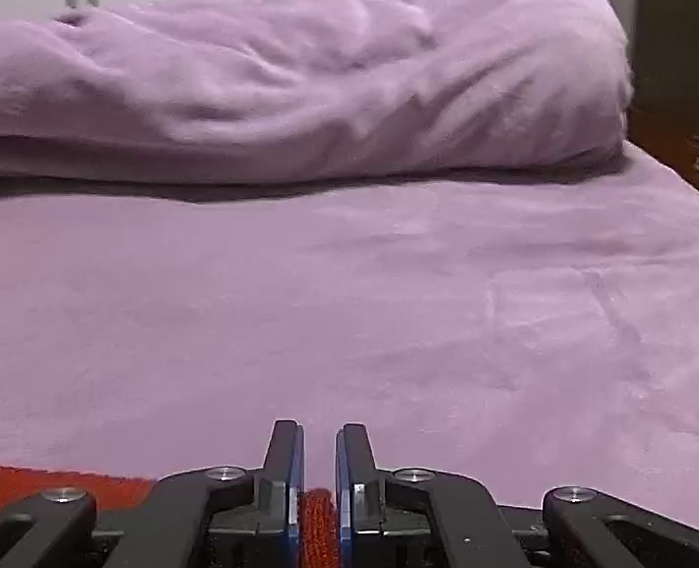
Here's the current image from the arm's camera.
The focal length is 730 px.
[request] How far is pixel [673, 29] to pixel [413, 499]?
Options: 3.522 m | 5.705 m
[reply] 3.522 m
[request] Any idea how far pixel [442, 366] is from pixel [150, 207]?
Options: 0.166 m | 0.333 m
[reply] 0.333 m
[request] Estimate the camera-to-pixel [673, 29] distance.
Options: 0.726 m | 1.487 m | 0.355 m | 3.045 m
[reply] 3.045 m
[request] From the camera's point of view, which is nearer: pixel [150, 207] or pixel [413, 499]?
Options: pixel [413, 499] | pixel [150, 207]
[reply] pixel [413, 499]
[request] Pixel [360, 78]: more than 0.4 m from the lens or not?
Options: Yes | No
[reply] Yes
